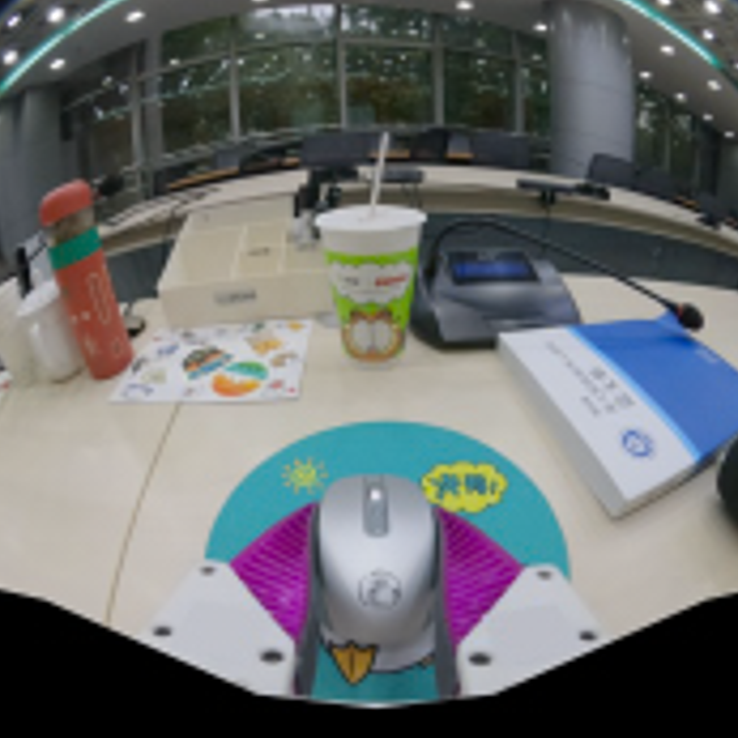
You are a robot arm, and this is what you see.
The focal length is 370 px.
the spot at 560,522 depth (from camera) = 204 millimetres.
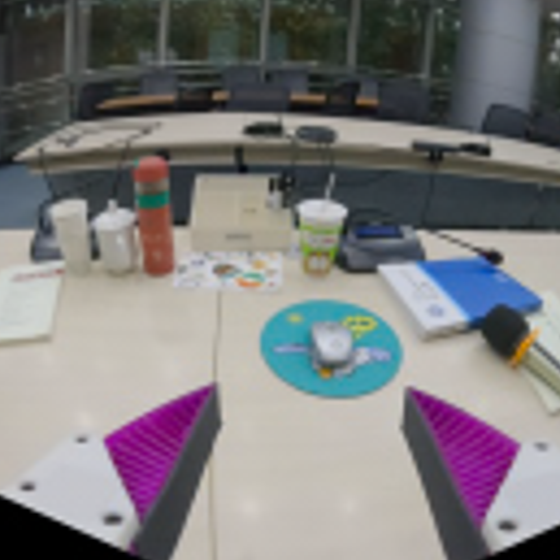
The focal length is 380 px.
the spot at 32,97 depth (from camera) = 3998 millimetres.
